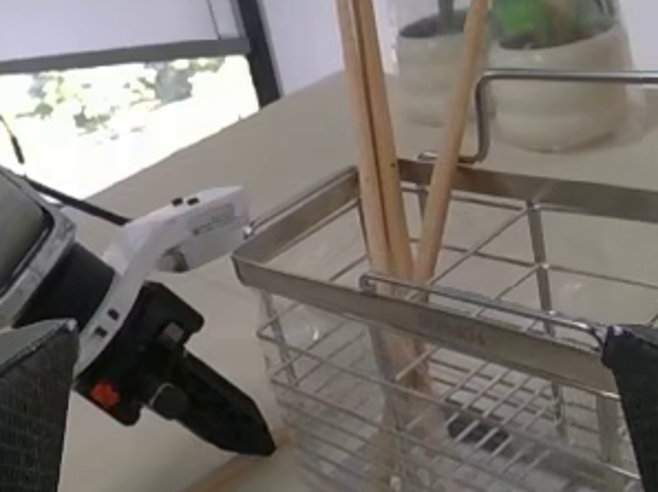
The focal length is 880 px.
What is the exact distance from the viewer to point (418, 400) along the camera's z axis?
0.268 metres

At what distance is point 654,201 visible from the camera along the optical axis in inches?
10.26

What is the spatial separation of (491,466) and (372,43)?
16.8 centimetres

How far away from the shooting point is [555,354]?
21.1 cm

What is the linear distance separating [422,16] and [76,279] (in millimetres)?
464

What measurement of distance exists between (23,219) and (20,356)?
0.884 ft

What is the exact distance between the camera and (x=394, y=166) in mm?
337

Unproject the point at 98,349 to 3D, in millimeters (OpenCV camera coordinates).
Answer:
(-92, 42, 341)

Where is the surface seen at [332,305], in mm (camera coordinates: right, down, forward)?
(1, 19, 272)

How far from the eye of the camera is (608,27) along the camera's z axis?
0.677 m

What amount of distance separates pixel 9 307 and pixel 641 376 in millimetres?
280

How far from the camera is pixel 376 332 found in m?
0.259

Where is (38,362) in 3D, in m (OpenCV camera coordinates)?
(-0.029, 0.012, 0.083)

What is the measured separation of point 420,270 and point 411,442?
2.90 inches

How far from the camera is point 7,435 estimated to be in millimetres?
72

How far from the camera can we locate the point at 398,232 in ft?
1.082

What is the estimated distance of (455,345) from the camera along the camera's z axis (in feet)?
0.769
